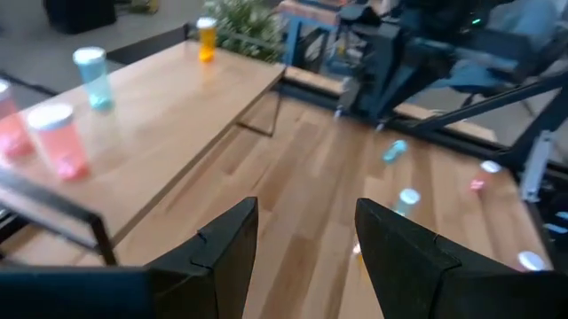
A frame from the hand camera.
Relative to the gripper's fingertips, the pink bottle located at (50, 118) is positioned 186 mm left, 14 mm up and 113 mm forward.
